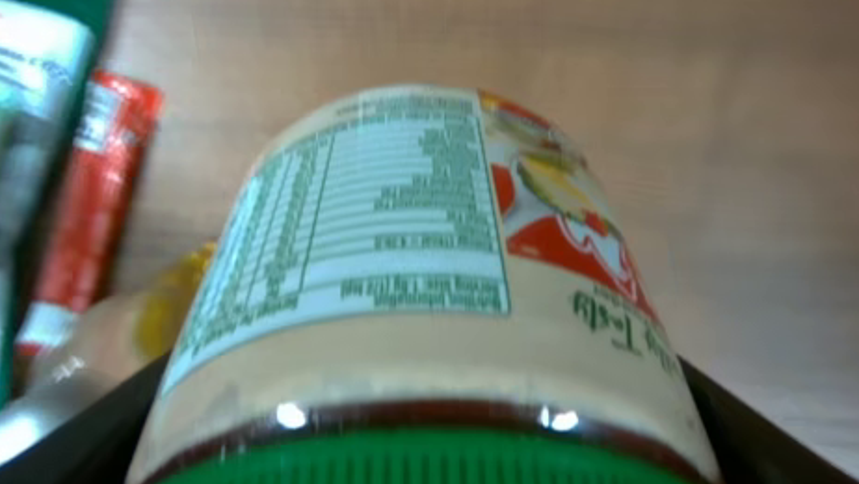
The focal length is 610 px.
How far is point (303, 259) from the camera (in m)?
0.071
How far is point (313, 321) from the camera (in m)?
0.063
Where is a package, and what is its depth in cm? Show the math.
Location: (121, 110)
Edge pixels: (58, 211), (120, 229)
Span in pixels = √((120 - 58)² + (229 - 211)²) = 65 px
Physical span ≈ 3.3 cm
Distance from the camera = focal length · physical span / span in pixels = 610 · 3.3 / 65 = 31.0 cm
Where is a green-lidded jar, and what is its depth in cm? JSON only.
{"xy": [422, 349], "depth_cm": 5.9}
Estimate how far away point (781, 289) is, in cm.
31.4
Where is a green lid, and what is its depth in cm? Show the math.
Location: (398, 458)
Edge pixels: (209, 458), (636, 458)
Span in pixels = 636 - 209 = 427 px
Physical span ≈ 4.0 cm
Distance from the camera = focal length · physical span / span in pixels = 610 · 4.0 / 427 = 5.7 cm
